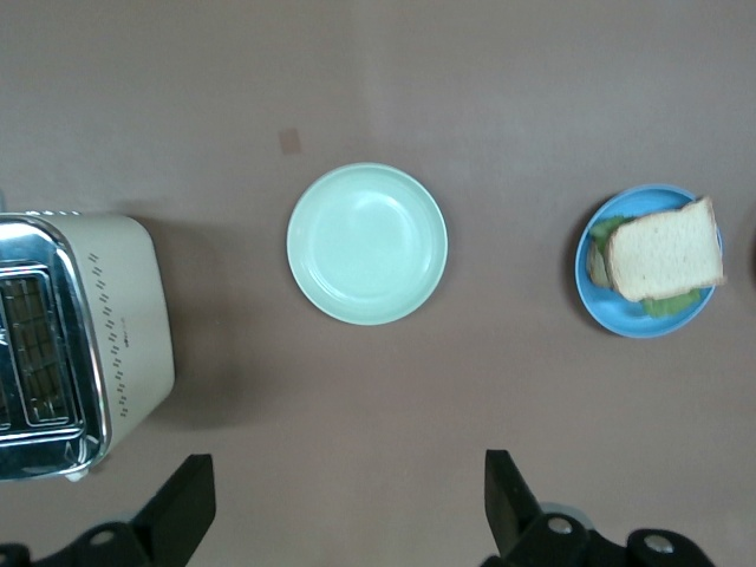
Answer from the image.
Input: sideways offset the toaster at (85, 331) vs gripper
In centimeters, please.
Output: 26.2 centimeters to the left.
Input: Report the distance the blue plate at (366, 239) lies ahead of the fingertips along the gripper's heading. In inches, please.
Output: 16.9 inches.
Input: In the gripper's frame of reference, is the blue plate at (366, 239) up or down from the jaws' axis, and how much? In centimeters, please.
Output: 8.8 centimeters up.
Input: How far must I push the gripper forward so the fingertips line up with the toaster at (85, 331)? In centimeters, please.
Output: 25.2 centimeters.
